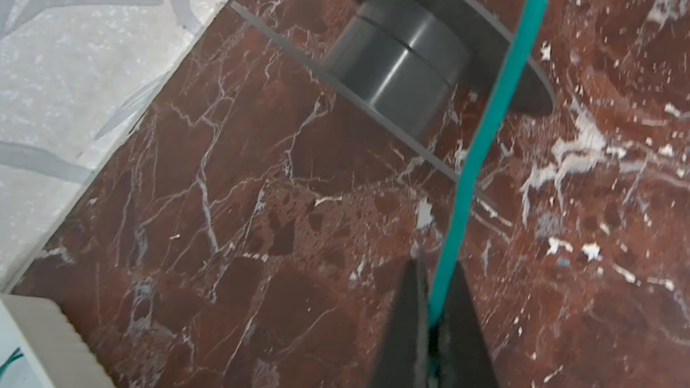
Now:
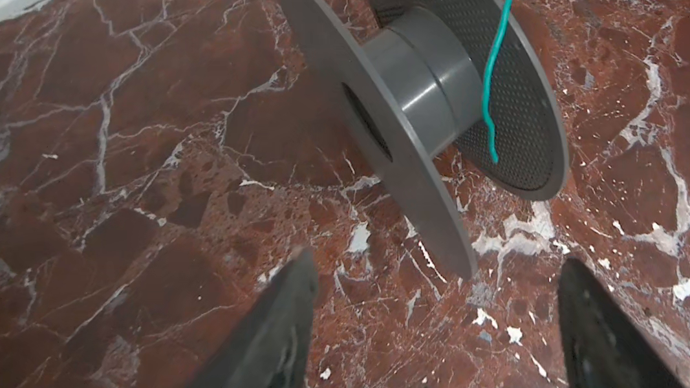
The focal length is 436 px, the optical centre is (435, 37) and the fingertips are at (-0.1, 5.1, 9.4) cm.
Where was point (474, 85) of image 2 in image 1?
[445, 34]
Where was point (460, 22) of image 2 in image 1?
out of view
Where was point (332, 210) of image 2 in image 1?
[394, 198]
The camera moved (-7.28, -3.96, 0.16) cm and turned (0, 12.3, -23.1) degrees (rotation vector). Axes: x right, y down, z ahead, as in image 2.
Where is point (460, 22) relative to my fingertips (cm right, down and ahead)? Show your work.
In image 1: out of view, so can't triangulate
Depth ≈ 23.7 cm
Right of the camera = (x - centre x) · depth / focal length = (460 - 435) · 23.7 / 436 = 1.4 cm
Down from the camera = (y - centre y) · depth / focal length = (22 - 37) · 23.7 / 436 = -0.8 cm
Offset = (right, down, depth) - fingertips = (1.4, -0.8, 23.7) - (-0.1, 5.1, 9.4) = (1.5, -5.9, 14.3) cm
Between the fingers? no
